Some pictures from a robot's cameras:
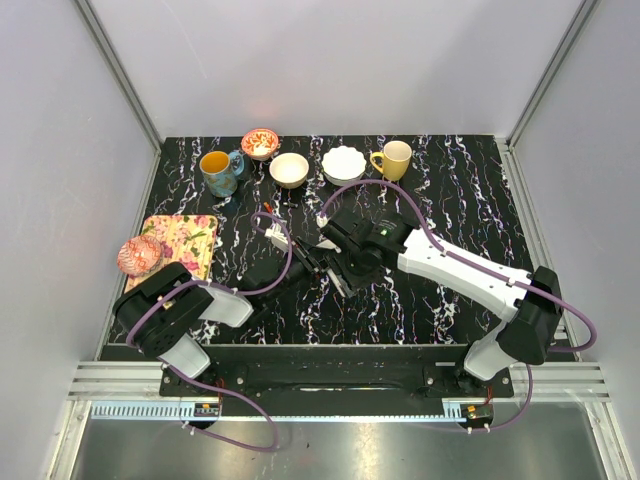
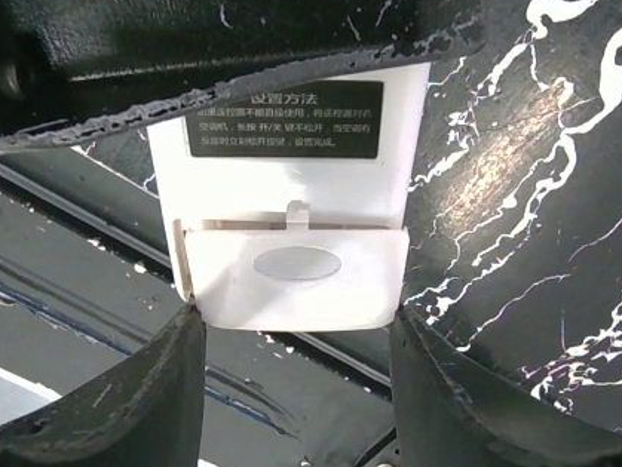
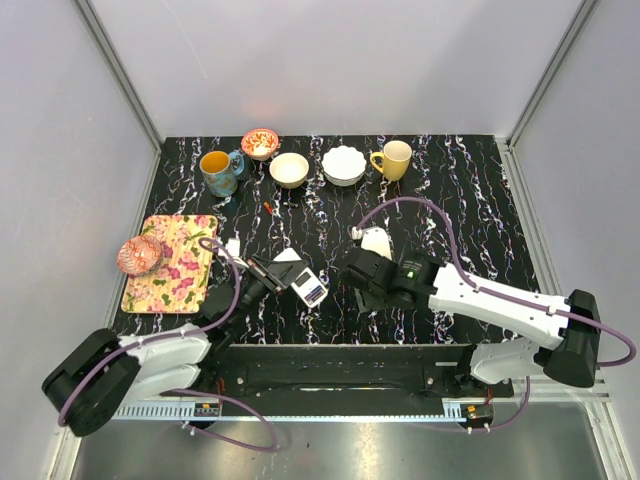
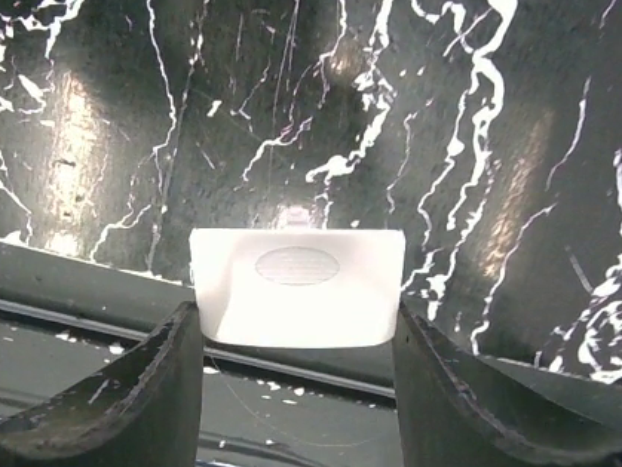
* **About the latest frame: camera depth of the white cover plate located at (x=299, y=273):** 13.7 cm
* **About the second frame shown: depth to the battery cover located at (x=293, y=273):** 13.2 cm
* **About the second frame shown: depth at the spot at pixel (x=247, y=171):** 11.7 cm
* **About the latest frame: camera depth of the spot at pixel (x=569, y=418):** 7.9 cm
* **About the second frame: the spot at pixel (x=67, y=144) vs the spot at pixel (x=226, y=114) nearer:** the spot at pixel (x=67, y=144)
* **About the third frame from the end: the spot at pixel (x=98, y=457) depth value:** 6.3 cm
